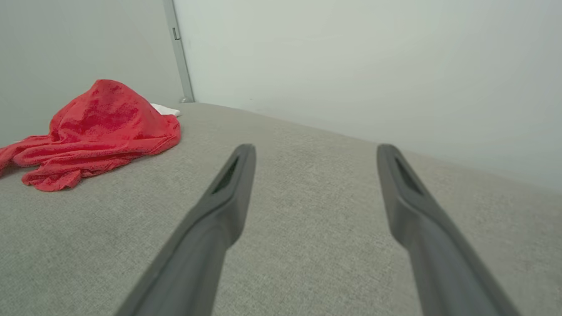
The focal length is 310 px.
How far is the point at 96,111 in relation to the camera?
0.463m

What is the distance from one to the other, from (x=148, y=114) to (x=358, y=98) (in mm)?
422

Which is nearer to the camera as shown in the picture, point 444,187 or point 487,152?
point 444,187

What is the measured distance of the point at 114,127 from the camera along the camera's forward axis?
47.2 centimetres

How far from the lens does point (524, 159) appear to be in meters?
0.496

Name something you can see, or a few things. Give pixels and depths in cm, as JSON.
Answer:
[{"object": "shirt", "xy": [94, 132], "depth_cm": 47.2}]

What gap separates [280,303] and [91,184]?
0.297 meters

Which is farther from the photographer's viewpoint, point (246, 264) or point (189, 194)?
point (189, 194)

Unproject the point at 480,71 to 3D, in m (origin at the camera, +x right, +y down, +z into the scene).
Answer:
(0.343, -0.149, 0.483)

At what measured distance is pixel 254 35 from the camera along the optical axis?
0.791 metres

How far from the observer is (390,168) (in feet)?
0.296

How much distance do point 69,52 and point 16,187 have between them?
50.7cm

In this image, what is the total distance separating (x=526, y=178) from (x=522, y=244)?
33.6cm

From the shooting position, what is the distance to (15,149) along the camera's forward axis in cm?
45.8

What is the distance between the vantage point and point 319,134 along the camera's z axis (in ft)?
1.654

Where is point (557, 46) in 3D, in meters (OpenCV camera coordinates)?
(0.416, -0.166, 0.400)

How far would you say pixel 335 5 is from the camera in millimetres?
609

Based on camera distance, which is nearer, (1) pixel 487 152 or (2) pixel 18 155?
(2) pixel 18 155
